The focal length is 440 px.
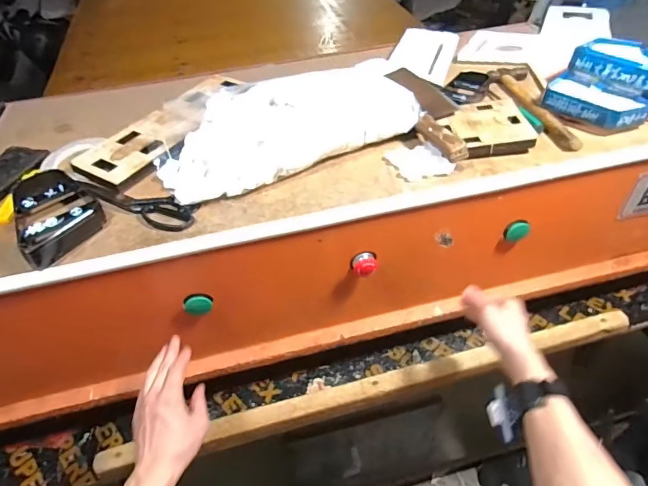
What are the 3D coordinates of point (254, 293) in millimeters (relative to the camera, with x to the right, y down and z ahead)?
(-107, 78, 680)

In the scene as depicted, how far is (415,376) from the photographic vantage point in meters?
0.80

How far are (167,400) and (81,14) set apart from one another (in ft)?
8.38

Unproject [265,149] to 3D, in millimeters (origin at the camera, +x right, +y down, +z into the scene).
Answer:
(-87, -138, 656)

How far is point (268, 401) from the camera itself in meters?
0.81

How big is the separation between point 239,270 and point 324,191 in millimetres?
172

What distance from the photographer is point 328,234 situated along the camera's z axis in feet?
2.07

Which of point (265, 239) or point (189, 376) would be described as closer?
point (265, 239)

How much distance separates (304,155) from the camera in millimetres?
676

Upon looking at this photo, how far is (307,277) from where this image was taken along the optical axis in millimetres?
679

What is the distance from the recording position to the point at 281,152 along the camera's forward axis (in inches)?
26.09

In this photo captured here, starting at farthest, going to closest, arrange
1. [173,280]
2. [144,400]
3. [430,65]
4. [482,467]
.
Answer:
[482,467] > [430,65] > [173,280] > [144,400]

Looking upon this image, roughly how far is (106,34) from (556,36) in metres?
1.99

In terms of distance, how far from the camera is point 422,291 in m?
0.75

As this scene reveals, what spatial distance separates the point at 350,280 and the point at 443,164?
8.97 inches

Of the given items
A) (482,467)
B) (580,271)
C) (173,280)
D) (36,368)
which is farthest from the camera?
(482,467)

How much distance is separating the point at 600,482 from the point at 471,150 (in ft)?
1.51

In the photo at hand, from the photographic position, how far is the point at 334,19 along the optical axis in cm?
240.1

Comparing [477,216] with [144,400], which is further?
[477,216]

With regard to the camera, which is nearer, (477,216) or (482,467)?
(477,216)

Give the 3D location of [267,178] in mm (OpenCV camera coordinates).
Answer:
(-84, -96, 657)

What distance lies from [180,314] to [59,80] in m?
1.69

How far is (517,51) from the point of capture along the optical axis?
0.97 metres
